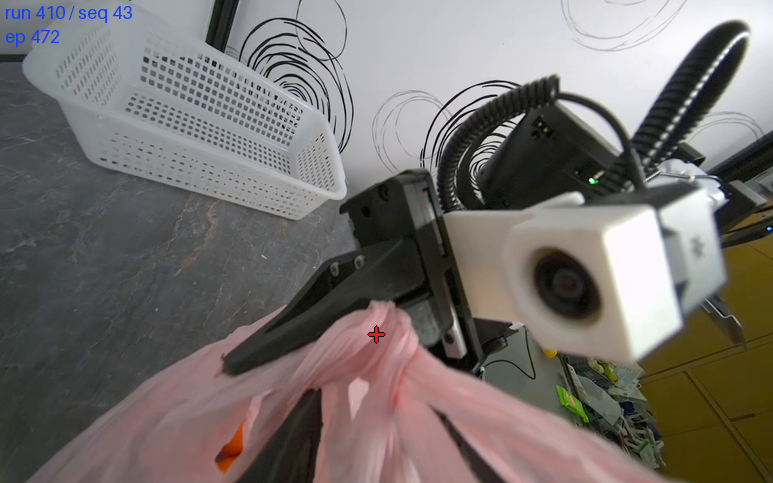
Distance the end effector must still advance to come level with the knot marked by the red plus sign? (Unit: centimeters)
1.0
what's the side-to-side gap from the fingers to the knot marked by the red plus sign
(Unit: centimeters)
left: 0.3
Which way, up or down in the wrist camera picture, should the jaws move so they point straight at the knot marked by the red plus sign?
up
